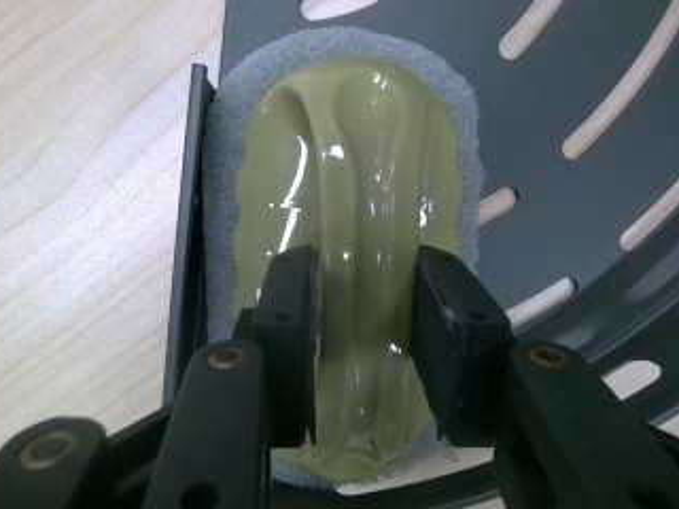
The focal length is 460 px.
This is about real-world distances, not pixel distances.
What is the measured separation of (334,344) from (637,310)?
0.448ft

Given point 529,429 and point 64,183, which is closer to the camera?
point 529,429

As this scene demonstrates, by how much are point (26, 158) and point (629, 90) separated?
0.657ft

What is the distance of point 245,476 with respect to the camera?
50mm

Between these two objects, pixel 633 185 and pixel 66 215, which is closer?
pixel 66 215

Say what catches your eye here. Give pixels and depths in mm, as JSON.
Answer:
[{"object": "tray", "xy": [633, 96], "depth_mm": 162}, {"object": "scrubber", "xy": [351, 213], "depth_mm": 90}]

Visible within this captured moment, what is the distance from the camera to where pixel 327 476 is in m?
0.105

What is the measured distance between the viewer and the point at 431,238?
0.349 ft

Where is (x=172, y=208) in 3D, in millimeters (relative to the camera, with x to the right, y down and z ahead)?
(-54, -15, 147)

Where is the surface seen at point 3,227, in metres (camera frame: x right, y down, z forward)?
(-0.108, -0.009, 0.140)

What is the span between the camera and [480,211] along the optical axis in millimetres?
161

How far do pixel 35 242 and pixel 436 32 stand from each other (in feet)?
0.479

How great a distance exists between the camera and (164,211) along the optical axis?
0.482 ft

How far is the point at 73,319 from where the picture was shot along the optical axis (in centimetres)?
14.8

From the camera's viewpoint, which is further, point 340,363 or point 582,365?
point 340,363

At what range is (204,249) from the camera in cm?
11.6

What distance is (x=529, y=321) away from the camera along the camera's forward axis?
6.70 inches

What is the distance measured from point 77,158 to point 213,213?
6.3 centimetres
